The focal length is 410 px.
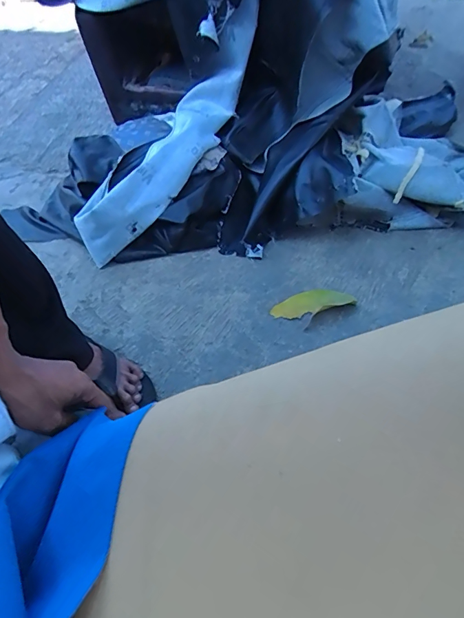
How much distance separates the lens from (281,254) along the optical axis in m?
0.96

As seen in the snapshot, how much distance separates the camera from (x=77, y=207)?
99.5 cm

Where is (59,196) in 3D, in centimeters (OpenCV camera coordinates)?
(-43.9, -28.7, 104.9)

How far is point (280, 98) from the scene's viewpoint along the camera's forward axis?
968 mm

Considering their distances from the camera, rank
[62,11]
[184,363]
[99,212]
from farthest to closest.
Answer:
[62,11] → [99,212] → [184,363]

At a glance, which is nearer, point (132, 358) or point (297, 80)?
point (132, 358)

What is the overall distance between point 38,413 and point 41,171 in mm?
1055

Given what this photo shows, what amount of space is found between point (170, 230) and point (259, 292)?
0.26m

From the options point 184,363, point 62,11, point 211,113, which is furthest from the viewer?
point 62,11

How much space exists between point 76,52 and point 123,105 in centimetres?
93.8

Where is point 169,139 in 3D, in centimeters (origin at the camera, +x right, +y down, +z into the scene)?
(-14.2, -38.2, 92.6)

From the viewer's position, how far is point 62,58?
1.84m

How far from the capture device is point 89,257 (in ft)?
3.12

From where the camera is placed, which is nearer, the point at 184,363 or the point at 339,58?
the point at 184,363

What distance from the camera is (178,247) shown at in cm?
95.6

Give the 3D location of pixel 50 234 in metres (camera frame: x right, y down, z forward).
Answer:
(-0.448, -0.184, 1.017)

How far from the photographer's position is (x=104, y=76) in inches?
45.17

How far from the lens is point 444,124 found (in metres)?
1.18

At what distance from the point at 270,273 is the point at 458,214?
454mm

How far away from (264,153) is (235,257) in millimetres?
277

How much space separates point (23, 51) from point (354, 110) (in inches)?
66.02

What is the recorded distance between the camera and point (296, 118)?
38.14 inches

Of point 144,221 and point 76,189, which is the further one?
point 76,189
